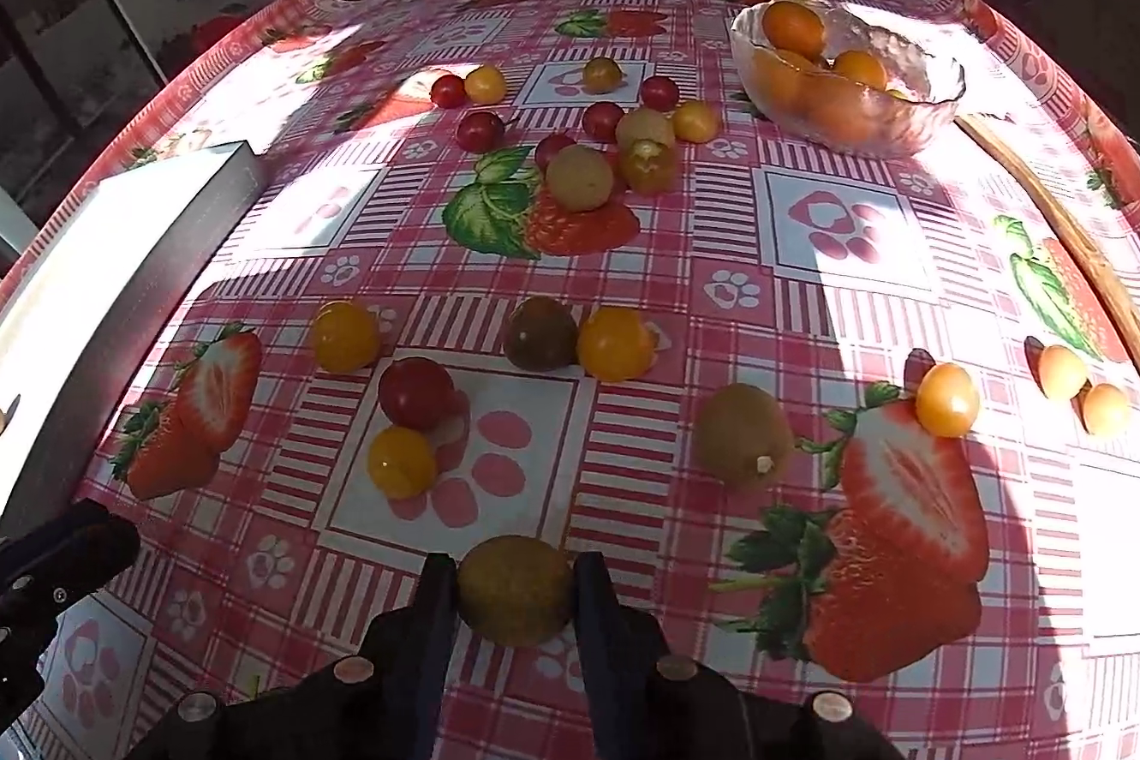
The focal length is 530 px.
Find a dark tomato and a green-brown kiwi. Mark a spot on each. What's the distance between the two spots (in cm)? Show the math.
Dark tomato: pixel (541, 333), depth ≈ 14.8 cm
Green-brown kiwi: pixel (516, 601), depth ≈ 10.3 cm
Difference in the image plane ≈ 6.3 cm
Depth difference = 14.8 - 10.3 = 4.5 cm
Straight-line distance = √(difference in the image plane² + depth difference²) = √(6.3² + 4.5²) = 7.7 cm
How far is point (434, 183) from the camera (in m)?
0.224
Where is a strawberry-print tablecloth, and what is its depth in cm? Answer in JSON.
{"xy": [850, 239], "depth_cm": 16.0}
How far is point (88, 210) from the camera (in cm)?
29.5
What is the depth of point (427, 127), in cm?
25.6
